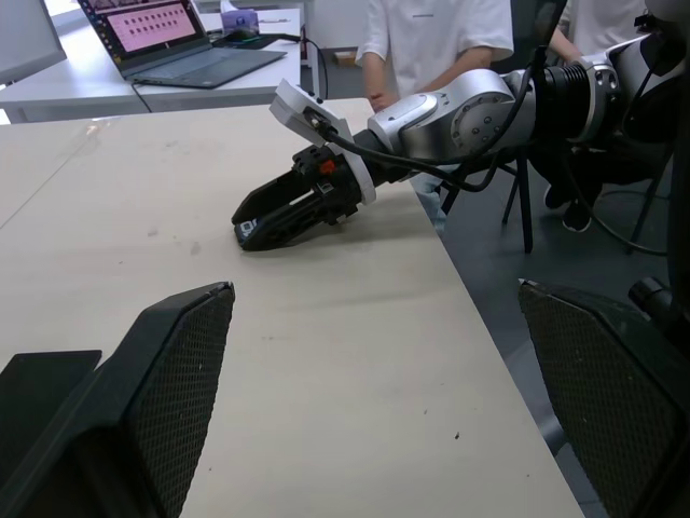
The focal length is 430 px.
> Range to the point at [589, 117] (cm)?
32.5
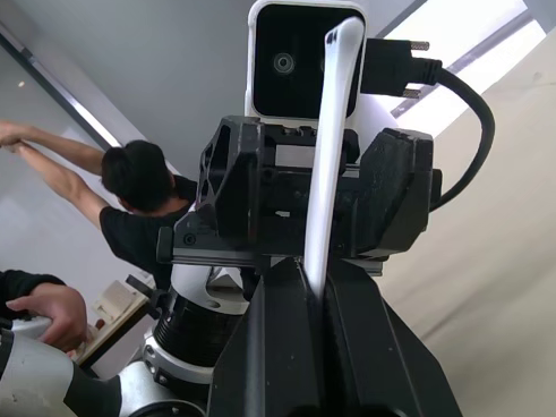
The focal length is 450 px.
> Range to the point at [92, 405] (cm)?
26.2
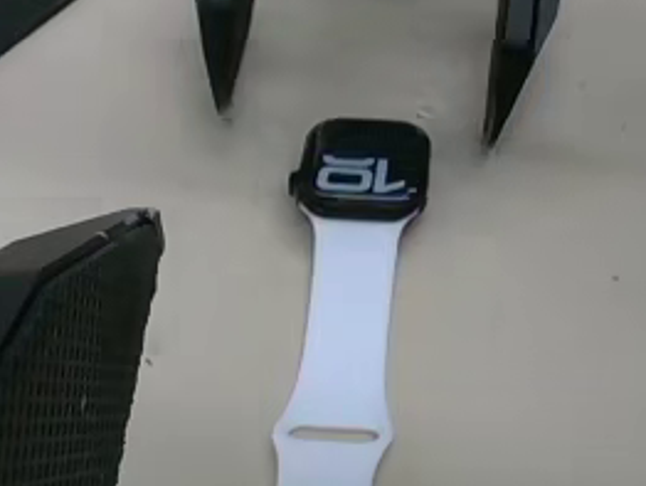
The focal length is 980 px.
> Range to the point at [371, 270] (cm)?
25.7
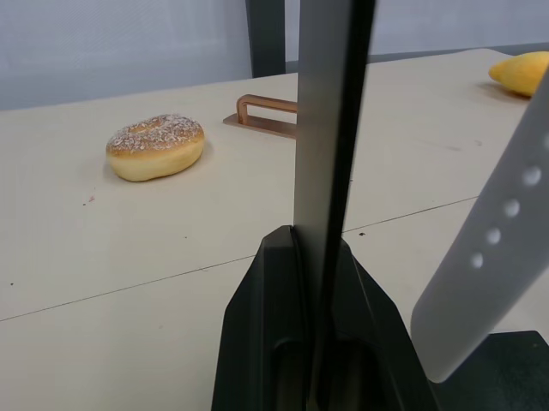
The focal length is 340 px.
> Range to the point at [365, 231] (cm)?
23.3
